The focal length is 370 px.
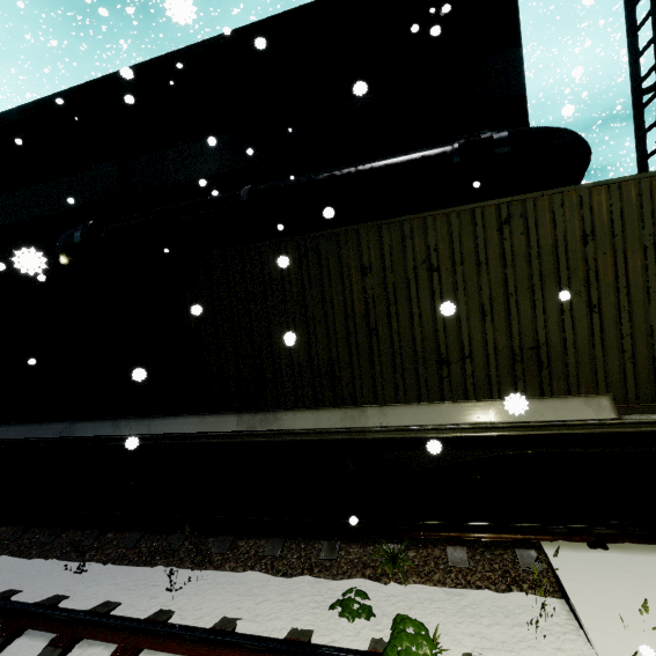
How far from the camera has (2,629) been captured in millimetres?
3660

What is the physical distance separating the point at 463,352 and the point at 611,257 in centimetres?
189

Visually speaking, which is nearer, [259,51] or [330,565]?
[330,565]

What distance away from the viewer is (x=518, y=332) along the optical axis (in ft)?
14.6

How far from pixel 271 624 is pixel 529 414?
3549 mm

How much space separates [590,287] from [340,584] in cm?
442

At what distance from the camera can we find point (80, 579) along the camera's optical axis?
4683mm

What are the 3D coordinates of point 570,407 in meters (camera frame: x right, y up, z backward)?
(2.77, -0.92, -4.24)

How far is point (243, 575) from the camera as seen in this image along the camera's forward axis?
4496 millimetres

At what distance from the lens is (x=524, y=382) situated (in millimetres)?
4463

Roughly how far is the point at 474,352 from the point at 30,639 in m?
5.75

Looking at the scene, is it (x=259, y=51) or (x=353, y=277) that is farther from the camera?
(x=259, y=51)

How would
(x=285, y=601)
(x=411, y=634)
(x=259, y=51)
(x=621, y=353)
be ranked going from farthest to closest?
(x=259, y=51) > (x=621, y=353) > (x=285, y=601) > (x=411, y=634)

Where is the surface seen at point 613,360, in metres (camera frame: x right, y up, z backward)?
(3.25, -0.37, -4.26)

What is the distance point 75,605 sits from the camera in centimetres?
407

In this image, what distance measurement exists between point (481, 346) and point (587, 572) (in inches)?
100

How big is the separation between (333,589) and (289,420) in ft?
6.63

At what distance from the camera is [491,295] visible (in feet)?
14.8

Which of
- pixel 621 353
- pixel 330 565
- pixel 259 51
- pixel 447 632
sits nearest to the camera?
pixel 447 632

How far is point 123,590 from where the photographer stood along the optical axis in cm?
434

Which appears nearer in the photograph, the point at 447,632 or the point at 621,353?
the point at 447,632

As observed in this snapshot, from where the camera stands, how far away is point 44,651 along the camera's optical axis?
11.1 ft

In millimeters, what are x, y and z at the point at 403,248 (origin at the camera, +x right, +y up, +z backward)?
(957, 1010, -4766)
